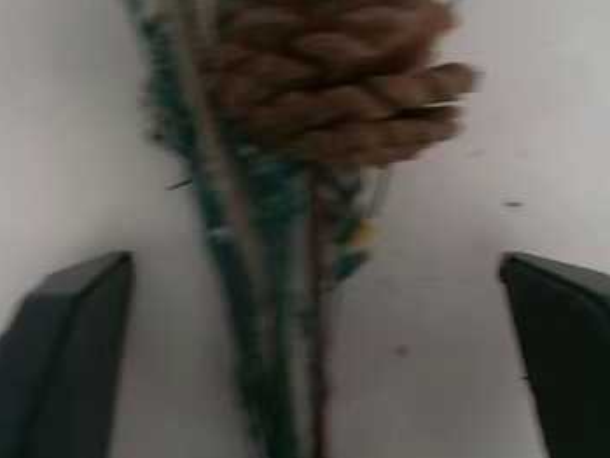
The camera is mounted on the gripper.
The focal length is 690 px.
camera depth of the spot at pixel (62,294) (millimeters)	79
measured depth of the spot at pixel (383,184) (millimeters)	122
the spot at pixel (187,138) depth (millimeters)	110
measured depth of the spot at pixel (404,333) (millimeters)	115
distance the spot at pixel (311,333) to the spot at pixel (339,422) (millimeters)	16
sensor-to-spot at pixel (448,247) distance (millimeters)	122
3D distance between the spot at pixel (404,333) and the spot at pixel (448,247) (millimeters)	18
